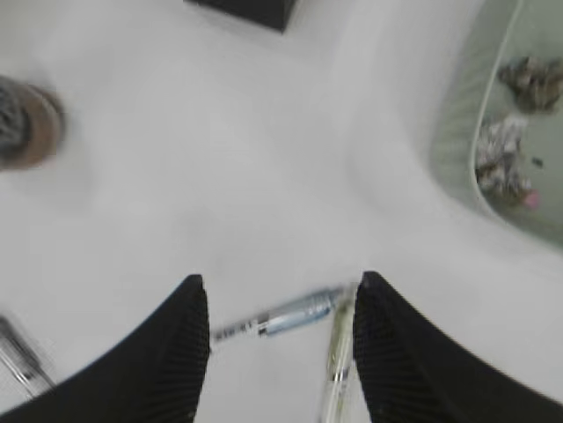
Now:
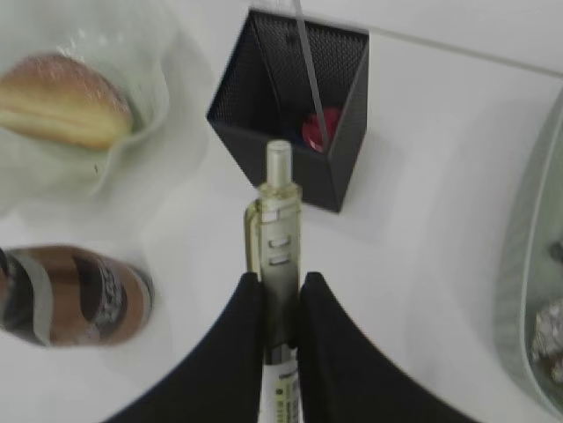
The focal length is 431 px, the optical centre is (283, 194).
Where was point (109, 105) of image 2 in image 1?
out of view
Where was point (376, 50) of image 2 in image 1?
out of view
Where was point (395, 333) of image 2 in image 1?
[337, 161]
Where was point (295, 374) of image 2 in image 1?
moved
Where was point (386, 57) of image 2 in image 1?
out of view
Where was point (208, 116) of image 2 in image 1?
out of view
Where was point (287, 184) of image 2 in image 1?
moved
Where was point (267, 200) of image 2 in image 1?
moved
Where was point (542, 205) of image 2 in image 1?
[503, 24]
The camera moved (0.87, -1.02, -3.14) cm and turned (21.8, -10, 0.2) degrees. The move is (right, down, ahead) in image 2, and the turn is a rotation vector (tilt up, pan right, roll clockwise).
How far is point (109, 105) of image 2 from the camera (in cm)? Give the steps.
Match in image 1: out of view, so can't triangulate
Depth ≈ 33.0 cm
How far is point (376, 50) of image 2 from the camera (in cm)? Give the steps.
Match in image 1: out of view, so can't triangulate
Depth ≈ 35.2 cm
